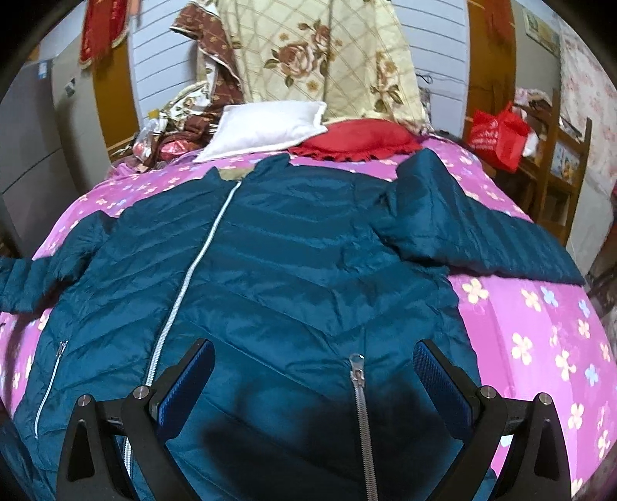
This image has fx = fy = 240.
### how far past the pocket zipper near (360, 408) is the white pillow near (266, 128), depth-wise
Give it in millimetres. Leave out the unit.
496

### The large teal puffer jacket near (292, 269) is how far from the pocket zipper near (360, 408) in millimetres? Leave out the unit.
149

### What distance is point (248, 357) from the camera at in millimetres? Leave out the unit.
171

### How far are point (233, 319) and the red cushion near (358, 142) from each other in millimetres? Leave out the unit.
586

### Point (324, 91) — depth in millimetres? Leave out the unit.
778

